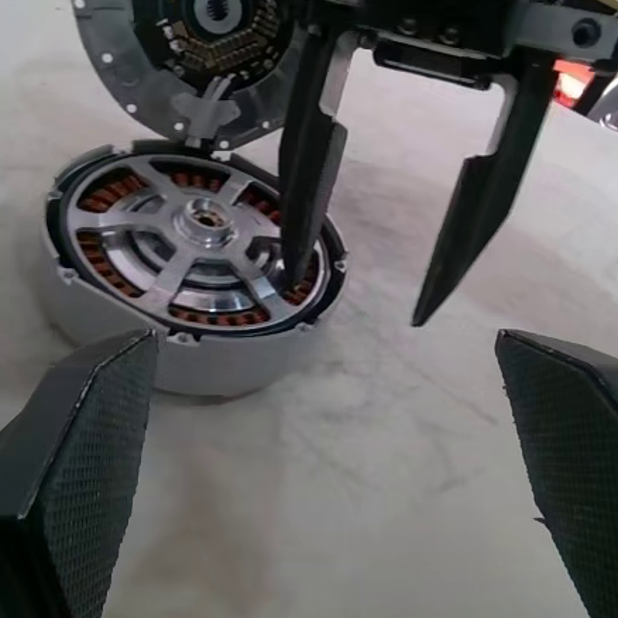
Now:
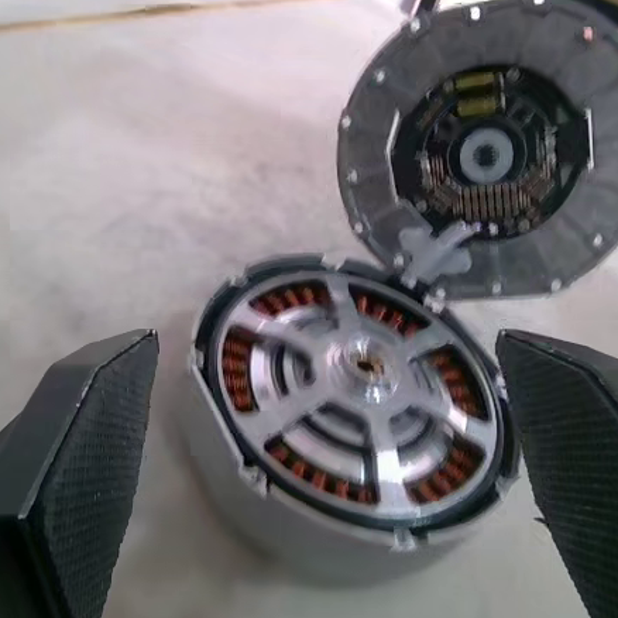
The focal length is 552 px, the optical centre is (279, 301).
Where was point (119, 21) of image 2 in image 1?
out of view
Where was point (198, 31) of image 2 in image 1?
out of view
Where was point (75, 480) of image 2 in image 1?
on the gripper
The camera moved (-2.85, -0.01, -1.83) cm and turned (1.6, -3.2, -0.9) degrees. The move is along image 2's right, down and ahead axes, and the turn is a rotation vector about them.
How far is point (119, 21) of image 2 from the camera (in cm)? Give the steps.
Match in image 1: out of view, so can't triangulate
Estimated depth ≈ 33.4 cm
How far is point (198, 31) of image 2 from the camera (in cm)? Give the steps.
Match in image 1: out of view, so can't triangulate
Estimated depth ≈ 35.9 cm
